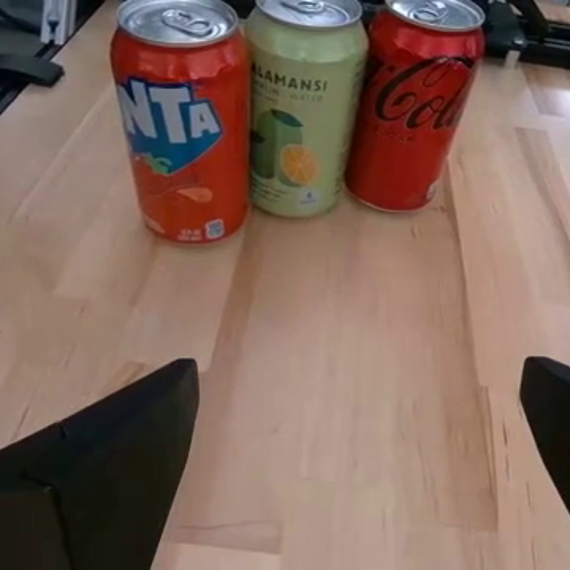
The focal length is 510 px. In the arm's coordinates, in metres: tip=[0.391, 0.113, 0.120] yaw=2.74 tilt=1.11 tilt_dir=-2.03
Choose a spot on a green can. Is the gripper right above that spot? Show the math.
Green can: at (306, 32)
Spot straight below the gripper: (307, 556)
Offset right in the picture ~ -0.015 m
Offset up in the picture ~ 0.199 m
Picture right, in the arm's axes = (cos(yaw), sin(yaw)) = (cos(2.74), sin(2.74)) = (-0.920, 0.391)
Picture up, in the arm's axes = (-sin(yaw), cos(yaw)) = (-0.391, -0.920)
Move = offset right * picture right + offset up * picture up = -0.015 * (-0.920, 0.391) + 0.199 * (-0.391, -0.920) = (-0.064, -0.189) m
Target = tip + move = (0.391, 0.113) + (-0.064, -0.189) = (0.327, -0.076) m
Distance to move = sqrt((-0.064)**2 + (-0.189)**2) = 0.200 m
Lined up (within 0.02 m)? 0.200 >= 0.02, so no
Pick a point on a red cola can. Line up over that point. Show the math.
Red cola can: at (425, 32)
Spot straight below the gripper: (307, 556)
Offset right in the picture ~ 0.046 m
Offset up in the picture ~ 0.214 m
Picture right, in the arm's axes = (cos(yaw), sin(yaw)) = (cos(2.74), sin(2.74)) = (-0.920, 0.391)
Picture up, in the arm's axes = (-sin(yaw), cos(yaw)) = (-0.391, -0.920)
Move = offset right * picture right + offset up * picture up = 0.046 * (-0.920, 0.391) + 0.214 * (-0.391, -0.920) = (-0.126, -0.179) m
Target = tip + move = (0.391, 0.113) + (-0.126, -0.179) = (0.265, -0.066) m
Distance to move = sqrt((-0.126)**2 + (-0.179)**2) = 0.219 m
Lined up before moving (within 0.02 m)? 0.219 >= 0.02, so no
